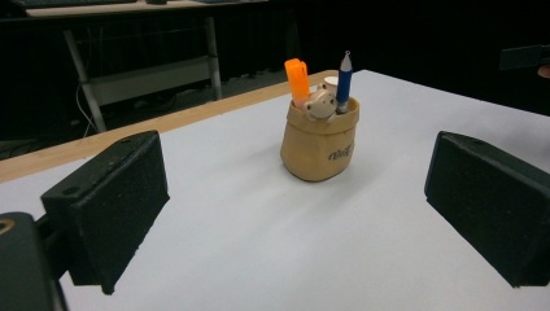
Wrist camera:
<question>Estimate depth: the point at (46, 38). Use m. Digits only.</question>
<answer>1.35</answer>
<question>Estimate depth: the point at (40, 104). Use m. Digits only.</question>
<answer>1.40</answer>
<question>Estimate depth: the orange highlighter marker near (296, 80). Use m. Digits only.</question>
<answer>0.28</answer>
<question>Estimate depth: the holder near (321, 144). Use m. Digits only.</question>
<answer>0.29</answer>
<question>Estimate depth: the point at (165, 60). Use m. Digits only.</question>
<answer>2.01</answer>
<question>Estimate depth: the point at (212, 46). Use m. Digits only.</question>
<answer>1.75</answer>
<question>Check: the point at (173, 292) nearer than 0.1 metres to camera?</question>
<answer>No</answer>
